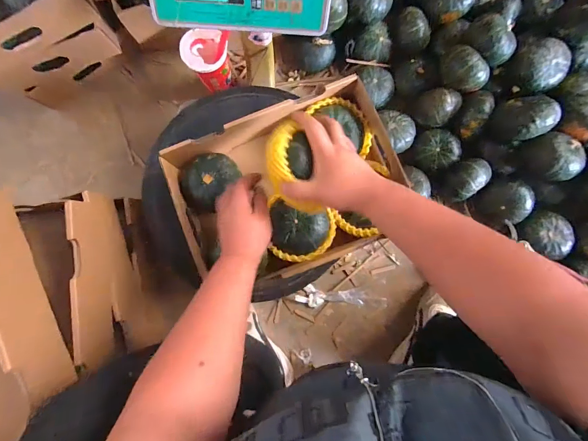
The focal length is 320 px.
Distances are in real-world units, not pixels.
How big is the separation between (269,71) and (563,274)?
1.925ft

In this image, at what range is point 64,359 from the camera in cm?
42.5

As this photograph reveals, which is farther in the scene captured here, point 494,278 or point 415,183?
point 415,183

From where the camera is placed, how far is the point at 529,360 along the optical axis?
26.1 centimetres

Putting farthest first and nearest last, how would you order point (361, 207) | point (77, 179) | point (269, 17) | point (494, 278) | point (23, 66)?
point (77, 179)
point (23, 66)
point (269, 17)
point (361, 207)
point (494, 278)

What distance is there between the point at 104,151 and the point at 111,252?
362mm

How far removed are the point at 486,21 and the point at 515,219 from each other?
0.38 meters

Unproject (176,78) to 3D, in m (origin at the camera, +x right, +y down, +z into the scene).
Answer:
(-0.286, -0.347, 0.754)

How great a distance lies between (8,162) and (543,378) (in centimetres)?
108.6

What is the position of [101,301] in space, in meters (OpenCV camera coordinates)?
(-0.302, 0.125, 0.499)

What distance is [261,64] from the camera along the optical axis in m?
0.64

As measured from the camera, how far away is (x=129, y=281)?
0.59 meters

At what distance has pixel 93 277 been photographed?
48.4 centimetres

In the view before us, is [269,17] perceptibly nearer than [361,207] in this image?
No

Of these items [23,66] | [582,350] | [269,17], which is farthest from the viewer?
[23,66]

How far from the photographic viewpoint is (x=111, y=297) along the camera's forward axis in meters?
0.53

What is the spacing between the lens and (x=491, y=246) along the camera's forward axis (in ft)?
0.98

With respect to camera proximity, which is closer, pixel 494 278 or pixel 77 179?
pixel 494 278

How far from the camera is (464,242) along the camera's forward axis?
306 millimetres

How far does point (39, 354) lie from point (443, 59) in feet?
2.63

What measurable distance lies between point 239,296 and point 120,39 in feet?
2.13

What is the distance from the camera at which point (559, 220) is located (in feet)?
2.11

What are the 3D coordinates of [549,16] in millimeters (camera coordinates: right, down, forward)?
(523, -421, 659)
